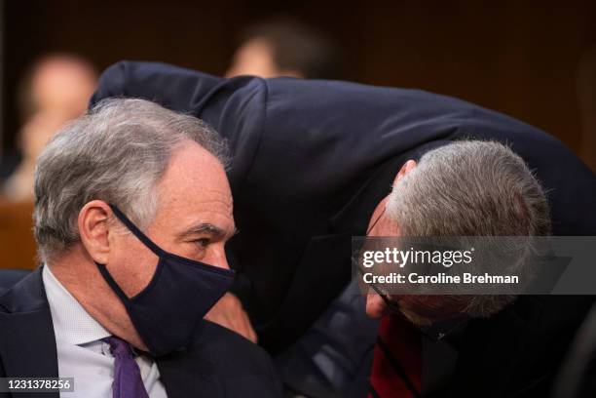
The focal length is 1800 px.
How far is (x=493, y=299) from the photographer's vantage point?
4.05 m

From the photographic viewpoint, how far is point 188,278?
12.3 ft

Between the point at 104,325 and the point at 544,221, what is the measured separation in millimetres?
991

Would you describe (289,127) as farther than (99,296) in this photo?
Yes

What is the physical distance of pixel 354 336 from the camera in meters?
4.80

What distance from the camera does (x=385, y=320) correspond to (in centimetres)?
458

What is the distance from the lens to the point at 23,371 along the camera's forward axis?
11.5 ft

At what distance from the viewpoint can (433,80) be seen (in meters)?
10.7

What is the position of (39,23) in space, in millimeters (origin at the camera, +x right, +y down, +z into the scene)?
(-1801, -1218, 12508)

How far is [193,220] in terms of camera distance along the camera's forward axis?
3746 mm

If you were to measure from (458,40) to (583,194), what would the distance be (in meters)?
6.15

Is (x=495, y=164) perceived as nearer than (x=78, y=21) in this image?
Yes

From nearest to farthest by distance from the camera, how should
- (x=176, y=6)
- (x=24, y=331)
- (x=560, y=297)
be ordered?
(x=24, y=331) < (x=560, y=297) < (x=176, y=6)

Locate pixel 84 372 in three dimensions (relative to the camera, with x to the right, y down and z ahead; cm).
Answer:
(-44, 36, 373)

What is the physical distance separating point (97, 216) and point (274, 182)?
97 centimetres

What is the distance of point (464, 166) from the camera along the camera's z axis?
3893 mm

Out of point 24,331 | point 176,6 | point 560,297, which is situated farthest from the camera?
point 176,6

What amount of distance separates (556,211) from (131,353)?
1131 mm

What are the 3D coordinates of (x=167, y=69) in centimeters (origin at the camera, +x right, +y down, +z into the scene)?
(-38, -37, 515)

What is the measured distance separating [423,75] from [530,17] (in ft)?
3.11

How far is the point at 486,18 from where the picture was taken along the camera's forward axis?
10.3 metres

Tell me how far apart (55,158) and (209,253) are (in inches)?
15.5

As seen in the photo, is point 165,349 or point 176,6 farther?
point 176,6
